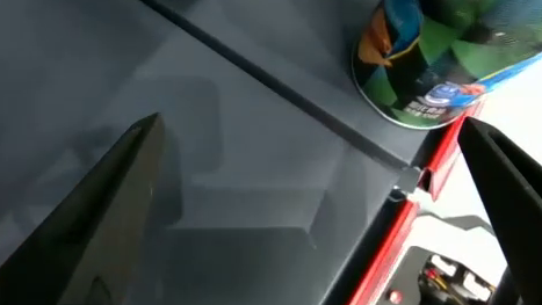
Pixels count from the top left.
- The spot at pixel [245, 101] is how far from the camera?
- Approximately 187mm.
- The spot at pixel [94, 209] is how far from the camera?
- Approximately 88mm.
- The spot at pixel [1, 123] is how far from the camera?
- Approximately 176mm.
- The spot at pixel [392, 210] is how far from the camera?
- Approximately 181mm.
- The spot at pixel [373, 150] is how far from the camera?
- Approximately 184mm.
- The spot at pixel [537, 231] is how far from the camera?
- Approximately 84mm.
